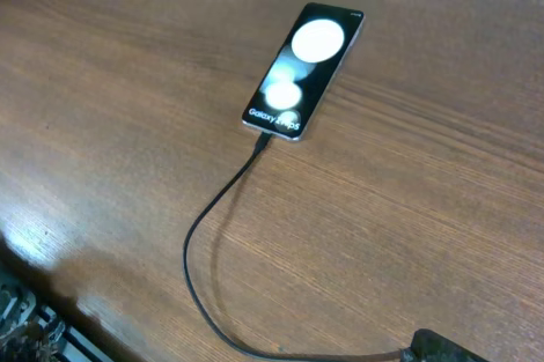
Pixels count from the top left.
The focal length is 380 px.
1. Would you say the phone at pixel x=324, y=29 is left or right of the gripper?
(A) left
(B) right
B
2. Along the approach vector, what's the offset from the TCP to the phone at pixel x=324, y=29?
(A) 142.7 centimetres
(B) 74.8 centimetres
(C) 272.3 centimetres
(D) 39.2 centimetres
D
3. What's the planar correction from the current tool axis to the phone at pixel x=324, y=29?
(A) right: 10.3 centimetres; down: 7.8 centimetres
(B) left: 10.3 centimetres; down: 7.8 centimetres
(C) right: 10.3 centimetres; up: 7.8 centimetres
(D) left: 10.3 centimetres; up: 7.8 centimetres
C
